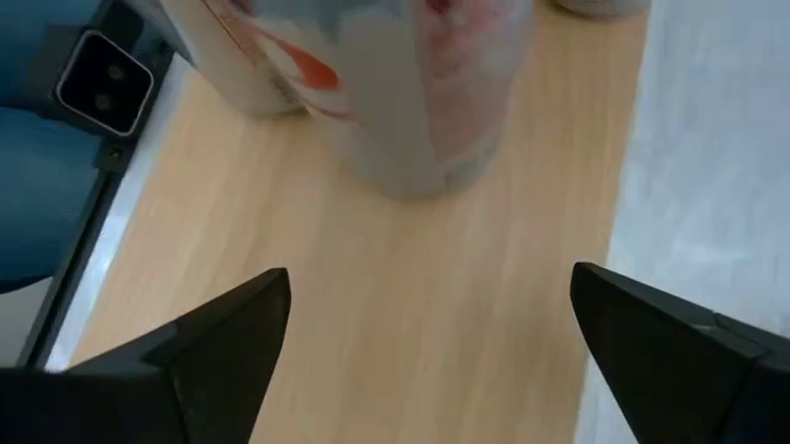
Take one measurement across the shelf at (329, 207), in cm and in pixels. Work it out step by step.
True size ≈ 19.2 cm
Edge pixels: (150, 175), (605, 257)
Size in pixels = √((605 − 150)² + (257 − 175)²) = 462 px
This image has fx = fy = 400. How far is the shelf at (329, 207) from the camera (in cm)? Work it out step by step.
Depth = focal length × true size ÷ size in pixels = 400 × 19.2 ÷ 462 = 16.6 cm
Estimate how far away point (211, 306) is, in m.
0.079
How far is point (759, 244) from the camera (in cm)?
17.7
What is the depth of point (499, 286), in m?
0.149
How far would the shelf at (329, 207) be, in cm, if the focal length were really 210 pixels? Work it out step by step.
Depth = focal length × true size ÷ size in pixels = 210 × 19.2 ÷ 462 = 8.7 cm
